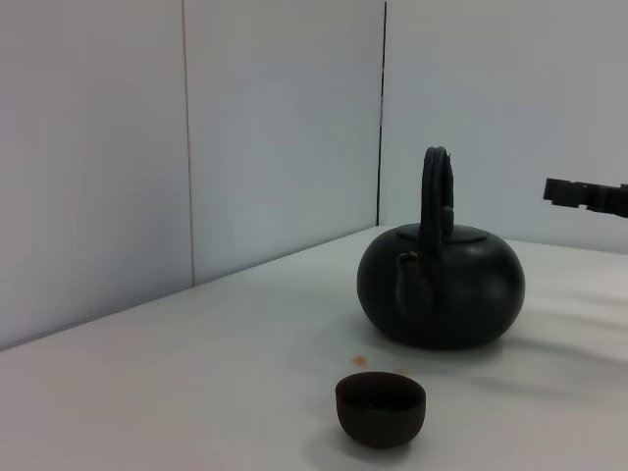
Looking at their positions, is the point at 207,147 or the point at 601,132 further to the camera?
the point at 601,132

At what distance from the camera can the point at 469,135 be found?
2.884ft

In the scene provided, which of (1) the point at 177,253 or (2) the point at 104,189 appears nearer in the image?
(2) the point at 104,189

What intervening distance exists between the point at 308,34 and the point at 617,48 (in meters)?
0.39

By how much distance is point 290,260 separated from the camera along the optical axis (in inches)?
30.20

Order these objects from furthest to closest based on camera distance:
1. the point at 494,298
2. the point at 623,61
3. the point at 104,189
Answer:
1. the point at 623,61
2. the point at 104,189
3. the point at 494,298

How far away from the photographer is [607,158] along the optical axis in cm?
79.0

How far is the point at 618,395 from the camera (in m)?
0.40

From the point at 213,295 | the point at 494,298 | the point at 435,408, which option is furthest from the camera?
the point at 213,295

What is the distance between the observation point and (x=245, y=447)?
1.126ft

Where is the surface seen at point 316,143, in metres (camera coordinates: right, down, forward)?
(0.012, -0.128, 0.808)

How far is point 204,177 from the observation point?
25.34 inches

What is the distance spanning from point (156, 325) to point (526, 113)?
58.2 cm

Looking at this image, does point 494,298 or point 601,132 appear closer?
point 494,298

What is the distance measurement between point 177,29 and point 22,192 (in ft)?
0.71

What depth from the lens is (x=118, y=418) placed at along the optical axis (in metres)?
0.38

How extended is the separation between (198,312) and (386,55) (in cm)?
54.4

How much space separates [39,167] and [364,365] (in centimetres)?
30.5

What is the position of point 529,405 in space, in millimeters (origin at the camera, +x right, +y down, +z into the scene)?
(143, 109, 390)

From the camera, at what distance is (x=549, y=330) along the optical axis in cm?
52.3

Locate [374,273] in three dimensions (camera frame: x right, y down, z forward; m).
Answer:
(0.054, 0.028, 0.480)

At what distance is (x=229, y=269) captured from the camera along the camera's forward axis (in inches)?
27.58

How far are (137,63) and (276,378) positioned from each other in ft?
1.04
